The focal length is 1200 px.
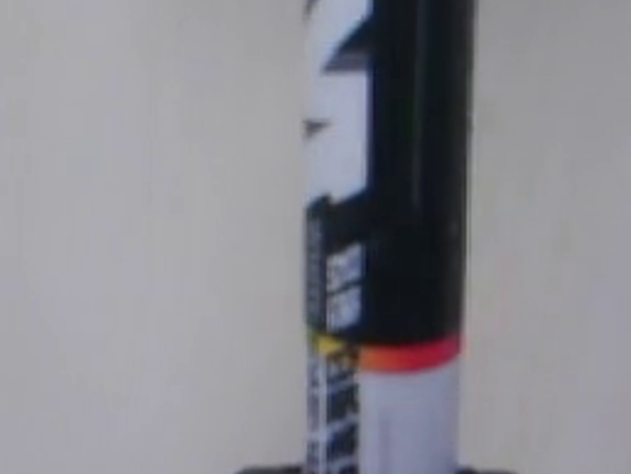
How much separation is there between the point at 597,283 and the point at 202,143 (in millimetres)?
58

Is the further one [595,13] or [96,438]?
[96,438]

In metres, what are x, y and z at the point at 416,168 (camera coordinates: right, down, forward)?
(0.008, -0.005, 0.093)

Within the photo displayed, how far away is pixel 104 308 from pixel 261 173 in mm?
33

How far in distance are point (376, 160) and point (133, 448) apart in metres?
0.106

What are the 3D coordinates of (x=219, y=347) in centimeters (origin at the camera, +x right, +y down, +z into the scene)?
(-1.4, 1.6, 17.9)

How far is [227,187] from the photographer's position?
172 mm

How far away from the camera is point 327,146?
9.5cm

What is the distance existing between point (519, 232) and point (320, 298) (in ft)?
0.222

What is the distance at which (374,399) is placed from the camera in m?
0.099

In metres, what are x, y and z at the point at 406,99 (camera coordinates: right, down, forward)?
(0.007, -0.010, 0.091)

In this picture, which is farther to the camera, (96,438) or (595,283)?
(96,438)

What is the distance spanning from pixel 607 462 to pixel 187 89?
0.078 metres

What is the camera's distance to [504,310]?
165mm

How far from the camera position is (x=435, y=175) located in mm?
94

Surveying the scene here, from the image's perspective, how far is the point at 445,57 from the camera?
0.091 meters

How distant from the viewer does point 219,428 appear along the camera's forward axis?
182 mm

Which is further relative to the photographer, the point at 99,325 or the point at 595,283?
the point at 99,325

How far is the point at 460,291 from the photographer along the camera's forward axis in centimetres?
10.1

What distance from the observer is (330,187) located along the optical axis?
0.096 m

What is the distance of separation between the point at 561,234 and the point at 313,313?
67 millimetres
